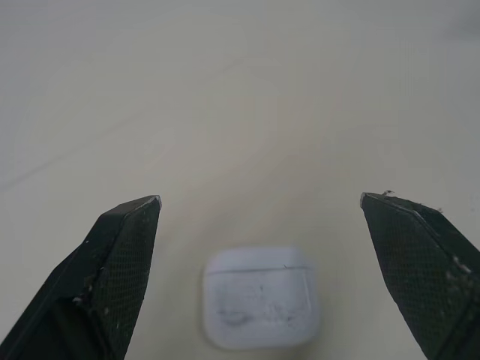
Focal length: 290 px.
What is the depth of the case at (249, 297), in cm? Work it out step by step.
True span ≈ 5.2 cm
Edges: (201, 300), (317, 294)
Apparent span = √((317 − 201)² + (300 − 294)²) = 116 px
Distance from the camera = focal length × true span / apparent span = 290 × 5.2 / 116 = 13.0 cm
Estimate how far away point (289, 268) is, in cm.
14.1
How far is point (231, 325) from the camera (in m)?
0.129
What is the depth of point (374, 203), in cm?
9.2
